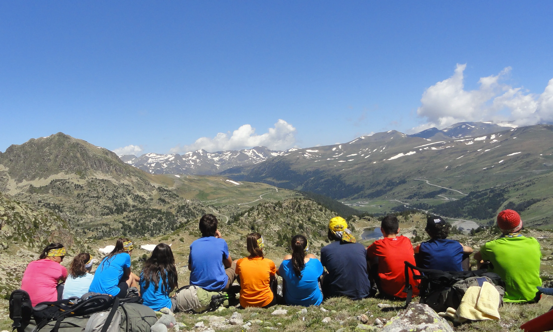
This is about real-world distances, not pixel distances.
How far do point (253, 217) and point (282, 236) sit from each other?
8816 millimetres

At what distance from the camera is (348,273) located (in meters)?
9.64

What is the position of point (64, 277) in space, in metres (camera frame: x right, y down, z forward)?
(-7.48, 3.94, 10.07)

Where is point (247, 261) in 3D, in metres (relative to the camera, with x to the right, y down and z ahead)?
(-1.02, 3.33, 10.02)

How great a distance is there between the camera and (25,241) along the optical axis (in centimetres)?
3247

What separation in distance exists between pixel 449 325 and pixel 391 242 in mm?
3189

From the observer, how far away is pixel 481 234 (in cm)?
6081

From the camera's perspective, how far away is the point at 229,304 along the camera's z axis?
11.3m

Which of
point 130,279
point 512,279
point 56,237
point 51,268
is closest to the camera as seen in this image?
point 512,279

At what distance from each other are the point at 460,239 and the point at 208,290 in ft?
199

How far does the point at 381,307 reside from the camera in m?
8.52

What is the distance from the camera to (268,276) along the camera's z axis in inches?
396

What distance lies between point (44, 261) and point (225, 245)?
5965 mm

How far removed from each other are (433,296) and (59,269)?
1178 centimetres

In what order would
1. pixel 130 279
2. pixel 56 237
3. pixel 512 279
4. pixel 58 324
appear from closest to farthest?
pixel 58 324
pixel 512 279
pixel 130 279
pixel 56 237

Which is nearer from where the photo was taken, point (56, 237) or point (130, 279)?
point (130, 279)

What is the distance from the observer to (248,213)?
226 feet

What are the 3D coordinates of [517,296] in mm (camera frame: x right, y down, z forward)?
(6723, 3649, 7973)

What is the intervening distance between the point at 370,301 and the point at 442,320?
131 inches

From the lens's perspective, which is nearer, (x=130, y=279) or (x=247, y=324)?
(x=247, y=324)

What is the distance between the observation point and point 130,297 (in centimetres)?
766

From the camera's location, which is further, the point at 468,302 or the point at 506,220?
the point at 506,220

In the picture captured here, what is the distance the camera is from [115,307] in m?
6.35
